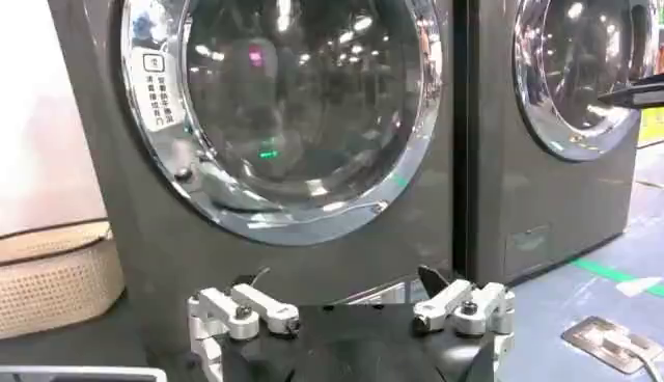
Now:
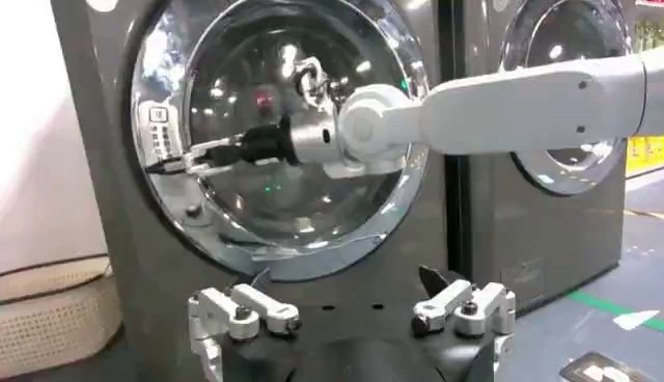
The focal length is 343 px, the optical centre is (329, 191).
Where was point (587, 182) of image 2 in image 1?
[597, 150]
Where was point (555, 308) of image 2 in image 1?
[558, 276]
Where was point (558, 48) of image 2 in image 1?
[578, 6]
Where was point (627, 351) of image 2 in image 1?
[628, 316]
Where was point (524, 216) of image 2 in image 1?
[532, 183]
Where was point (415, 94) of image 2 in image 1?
[426, 53]
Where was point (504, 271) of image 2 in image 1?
[510, 237]
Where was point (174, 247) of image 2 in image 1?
[174, 207]
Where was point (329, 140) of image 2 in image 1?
moved
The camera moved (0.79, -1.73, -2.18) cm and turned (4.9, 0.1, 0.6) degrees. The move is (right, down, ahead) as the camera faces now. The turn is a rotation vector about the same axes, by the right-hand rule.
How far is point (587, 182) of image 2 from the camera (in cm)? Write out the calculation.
In image 1: (597, 150)
Lens distortion: small
With the camera's turn undone = (597, 150) rotated by (-4.9, -0.1, -0.6) degrees = (594, 177)
Parallax in x = 594 − 587 = 7 px, too small to triangulate
Estimated depth ≈ 91.5 cm
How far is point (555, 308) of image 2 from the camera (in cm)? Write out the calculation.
In image 1: (558, 276)
Lens distortion: small
With the camera's turn undone = (558, 276) rotated by (-4.9, -0.1, -0.6) degrees = (564, 305)
Parallax in x = 564 − 555 = 9 px, too small to triangulate
Estimated depth ≈ 90.6 cm
